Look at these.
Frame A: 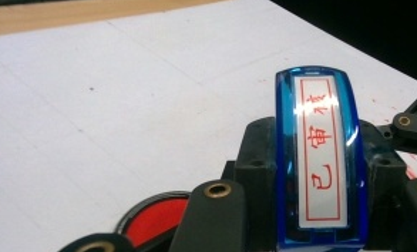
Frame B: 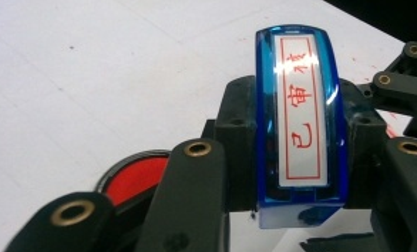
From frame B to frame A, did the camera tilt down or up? Up
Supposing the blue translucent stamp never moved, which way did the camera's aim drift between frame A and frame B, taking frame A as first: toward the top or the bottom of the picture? The bottom
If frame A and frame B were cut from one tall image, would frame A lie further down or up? Up
